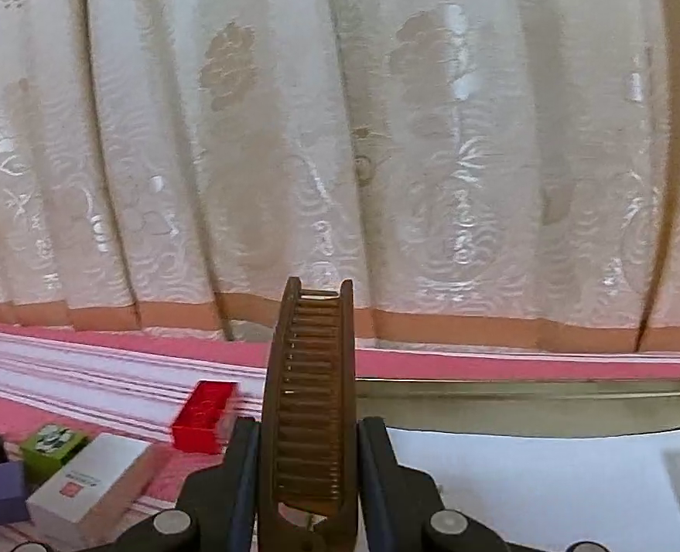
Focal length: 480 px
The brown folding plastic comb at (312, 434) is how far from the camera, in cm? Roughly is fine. ~11 centimeters
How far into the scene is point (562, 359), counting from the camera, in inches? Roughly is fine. ~16 inches
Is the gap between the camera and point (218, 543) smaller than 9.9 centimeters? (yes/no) yes
